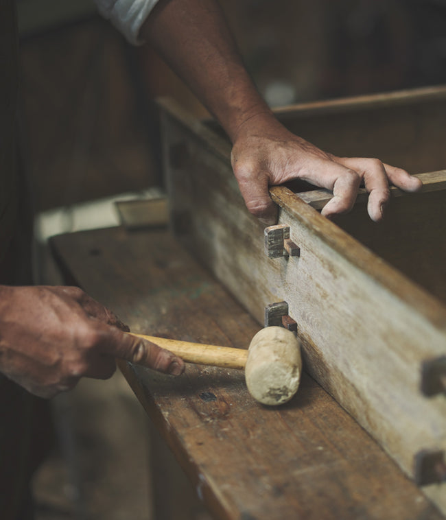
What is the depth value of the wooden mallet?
78.1 cm
